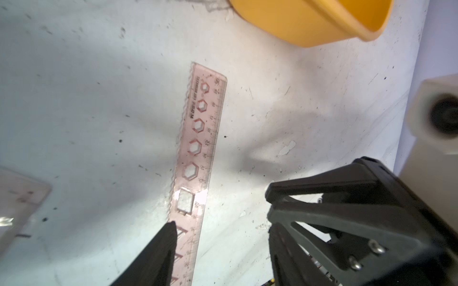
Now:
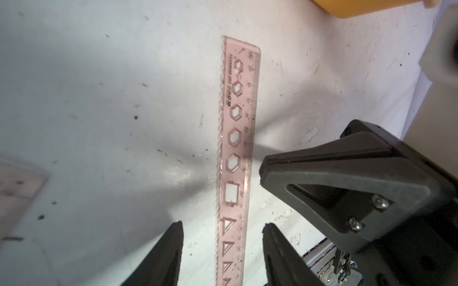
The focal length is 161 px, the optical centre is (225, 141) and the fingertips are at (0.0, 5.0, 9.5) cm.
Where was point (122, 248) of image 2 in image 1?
[108, 247]
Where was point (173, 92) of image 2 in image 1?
[151, 118]
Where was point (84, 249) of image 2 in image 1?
[77, 247]
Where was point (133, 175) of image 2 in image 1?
[118, 187]
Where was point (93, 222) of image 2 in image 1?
[85, 225]
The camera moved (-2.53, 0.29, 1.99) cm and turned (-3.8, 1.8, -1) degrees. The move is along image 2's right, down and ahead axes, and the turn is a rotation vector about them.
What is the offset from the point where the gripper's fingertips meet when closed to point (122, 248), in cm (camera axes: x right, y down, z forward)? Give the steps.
In image 1: (108, 247)
Lens distortion: small
Corrected for the turn = (108, 247) rotated by (3.8, -1.8, 1) degrees = (103, 233)
Shift in x = 103 - 122 = -19 px
Pixels from centre = 103 - 225 = -122 px
Depth = (focal length * move right - pixels from centre * move ahead) / shift = (161 * (-2.53) - (-122) * 1.99) / (-19) = (-407.33 - (-242.78)) / (-19) = -164.55 / (-19) = 8.7 cm
Right of the camera ~ -5.6 cm
Down from the camera ~ 5.4 cm
From the fingertips = (right, down, depth) - fingertips = (-5.6, 5.4, 8.7) - (0.0, 5.0, 9.5) = (-5.6, 0.4, -0.8) cm
Between the fingers? no
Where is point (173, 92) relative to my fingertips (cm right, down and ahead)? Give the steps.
In image 1: (151, 118)
Lens distortion: small
Corrected for the turn = (151, 118) rotated by (3.8, -1.8, 1) degrees = (144, 105)
Shift in x = 144 - 173 = -29 px
Pixels from centre = 144 - 225 = -81 px
Depth = (focal length * move right - pixels from centre * move ahead) / shift = (161 * (-2.53) - (-81) * 1.99) / (-29) = (-407.33 - (-161.19)) / (-29) = -246.14 / (-29) = 8.5 cm
Right of the camera ~ -2.7 cm
Down from the camera ~ -2.4 cm
From the fingertips = (right, down, depth) - fingertips = (-2.7, -2.4, 8.5) - (0.0, 5.0, 9.5) = (-2.7, -7.4, -1.0) cm
Between the fingers? no
